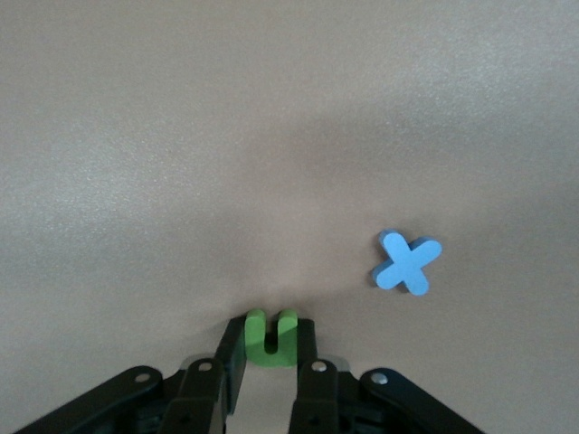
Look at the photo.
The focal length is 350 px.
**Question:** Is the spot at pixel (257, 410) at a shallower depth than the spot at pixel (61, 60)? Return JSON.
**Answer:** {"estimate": false}

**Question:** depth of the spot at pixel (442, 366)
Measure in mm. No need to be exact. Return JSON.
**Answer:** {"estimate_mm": 159}

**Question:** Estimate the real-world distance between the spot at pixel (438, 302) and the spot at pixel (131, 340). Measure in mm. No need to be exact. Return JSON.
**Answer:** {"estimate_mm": 139}

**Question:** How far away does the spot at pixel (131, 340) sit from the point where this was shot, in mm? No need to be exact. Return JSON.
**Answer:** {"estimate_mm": 159}

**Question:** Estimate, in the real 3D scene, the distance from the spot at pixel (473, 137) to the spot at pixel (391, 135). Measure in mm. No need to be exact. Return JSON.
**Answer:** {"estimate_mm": 34}

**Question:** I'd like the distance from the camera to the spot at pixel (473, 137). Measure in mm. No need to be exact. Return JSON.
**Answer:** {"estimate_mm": 143}

